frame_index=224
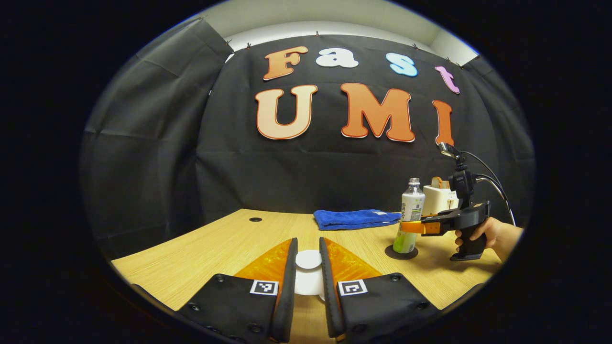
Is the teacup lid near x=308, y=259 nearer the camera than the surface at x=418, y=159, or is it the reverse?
teacup lid near x=308, y=259
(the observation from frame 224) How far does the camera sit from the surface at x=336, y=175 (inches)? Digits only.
26.9
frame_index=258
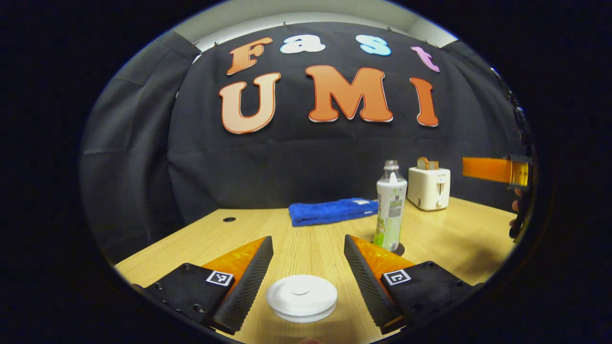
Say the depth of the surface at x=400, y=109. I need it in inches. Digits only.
21.7
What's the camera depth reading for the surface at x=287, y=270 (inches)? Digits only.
10.1
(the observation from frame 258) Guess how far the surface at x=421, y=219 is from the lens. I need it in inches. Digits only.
14.7
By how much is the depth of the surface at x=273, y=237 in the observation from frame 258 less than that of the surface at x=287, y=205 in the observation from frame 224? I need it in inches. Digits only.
11.9
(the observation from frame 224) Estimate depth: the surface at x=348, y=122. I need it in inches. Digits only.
25.5
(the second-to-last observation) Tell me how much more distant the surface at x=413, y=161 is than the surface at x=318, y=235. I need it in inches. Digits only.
5.2
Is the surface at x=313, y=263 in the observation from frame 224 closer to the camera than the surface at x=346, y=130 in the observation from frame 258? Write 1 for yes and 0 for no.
1
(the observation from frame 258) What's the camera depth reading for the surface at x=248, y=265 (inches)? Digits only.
3.4
